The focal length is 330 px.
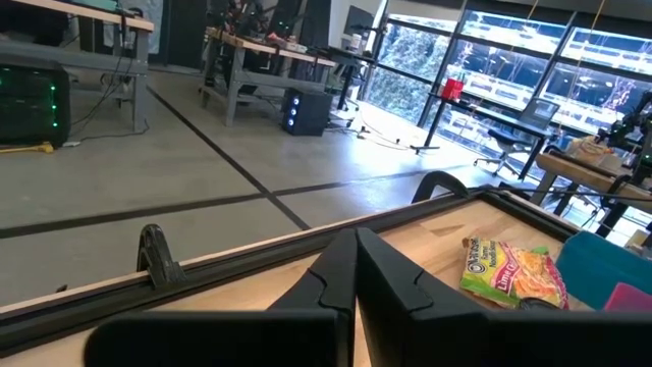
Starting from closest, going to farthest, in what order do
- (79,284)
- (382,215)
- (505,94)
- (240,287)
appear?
(240,287)
(382,215)
(79,284)
(505,94)

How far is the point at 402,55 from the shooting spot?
4908mm

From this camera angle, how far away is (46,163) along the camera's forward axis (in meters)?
2.007

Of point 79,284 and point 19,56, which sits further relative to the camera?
point 19,56

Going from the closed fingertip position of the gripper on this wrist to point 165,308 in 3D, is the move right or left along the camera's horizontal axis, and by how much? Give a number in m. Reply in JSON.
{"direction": "left", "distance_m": 0.147}

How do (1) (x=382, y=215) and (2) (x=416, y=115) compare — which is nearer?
(1) (x=382, y=215)

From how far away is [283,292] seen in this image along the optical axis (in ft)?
1.090

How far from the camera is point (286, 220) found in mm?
2151

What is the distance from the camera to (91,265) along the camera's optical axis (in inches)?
55.27

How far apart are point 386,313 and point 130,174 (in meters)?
2.456

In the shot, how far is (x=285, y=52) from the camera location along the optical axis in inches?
129.42

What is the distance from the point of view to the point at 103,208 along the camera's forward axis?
176.3 cm

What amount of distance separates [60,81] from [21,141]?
17.93 inches

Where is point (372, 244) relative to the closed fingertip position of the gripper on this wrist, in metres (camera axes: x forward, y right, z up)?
(-0.017, 0.002, 0.003)

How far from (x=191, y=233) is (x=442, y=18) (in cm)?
438.1

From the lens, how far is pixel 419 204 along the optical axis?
1.975 feet

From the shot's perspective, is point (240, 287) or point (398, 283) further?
point (240, 287)

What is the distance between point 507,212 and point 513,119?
11.211ft

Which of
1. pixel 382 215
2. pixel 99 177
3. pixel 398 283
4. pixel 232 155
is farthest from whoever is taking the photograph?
pixel 232 155

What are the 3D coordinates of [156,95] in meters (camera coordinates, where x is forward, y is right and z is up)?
(3.837, -2.011, 1.075)

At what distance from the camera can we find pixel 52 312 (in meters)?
0.233

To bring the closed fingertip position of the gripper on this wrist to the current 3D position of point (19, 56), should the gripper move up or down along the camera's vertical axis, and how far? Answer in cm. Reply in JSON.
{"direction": "up", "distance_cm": 84.0}

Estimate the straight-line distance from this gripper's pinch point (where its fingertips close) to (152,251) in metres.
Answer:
0.259

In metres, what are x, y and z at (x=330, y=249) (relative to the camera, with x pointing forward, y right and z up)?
(0.088, 0.001, -0.016)

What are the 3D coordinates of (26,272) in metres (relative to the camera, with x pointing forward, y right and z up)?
(1.291, -1.191, -0.338)

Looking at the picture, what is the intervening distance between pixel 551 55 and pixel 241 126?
11.950ft

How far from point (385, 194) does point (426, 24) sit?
2987 millimetres
